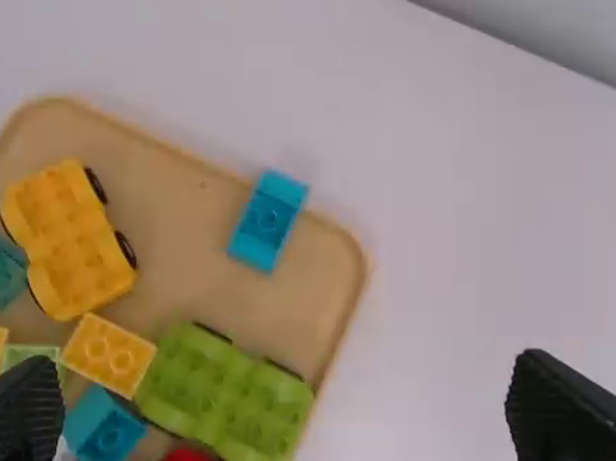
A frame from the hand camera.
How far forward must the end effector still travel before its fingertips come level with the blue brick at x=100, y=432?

14.4 centimeters

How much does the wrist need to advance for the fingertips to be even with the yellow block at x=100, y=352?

17.4 centimeters

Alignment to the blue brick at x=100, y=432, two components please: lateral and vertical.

10.3 centimeters to the left / 18.7 centimeters down

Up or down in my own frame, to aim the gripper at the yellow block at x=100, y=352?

down

